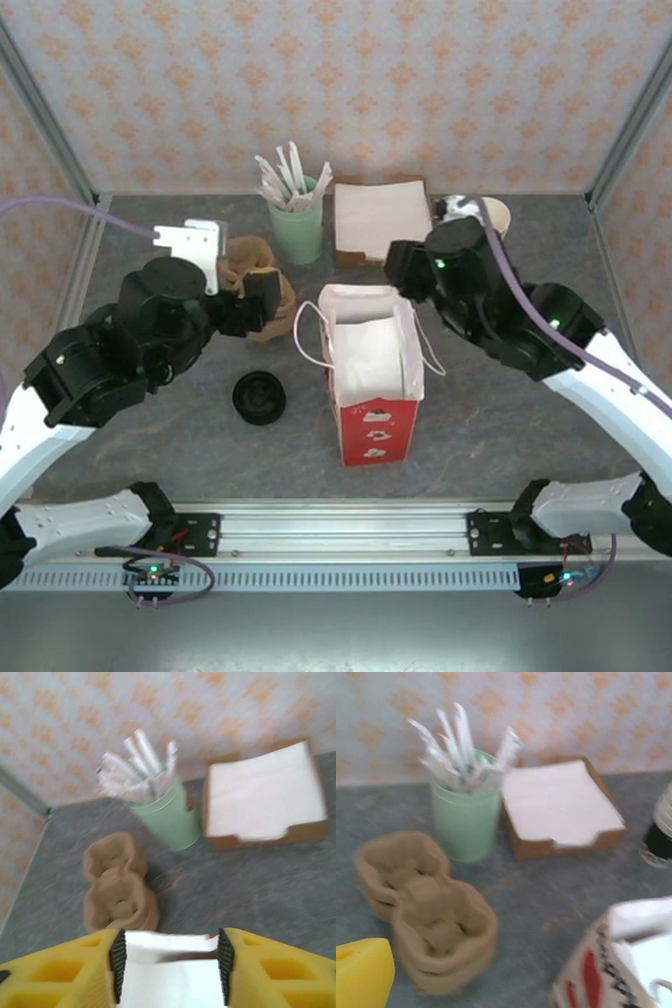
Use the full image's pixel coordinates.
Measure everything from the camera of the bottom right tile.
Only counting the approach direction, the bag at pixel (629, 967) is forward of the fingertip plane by 10.0 cm.
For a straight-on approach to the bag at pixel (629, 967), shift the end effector 6.6 cm to the right and 11.5 cm down.
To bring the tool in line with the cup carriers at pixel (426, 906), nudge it left.
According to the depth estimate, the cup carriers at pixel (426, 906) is 41.1 cm from the camera.
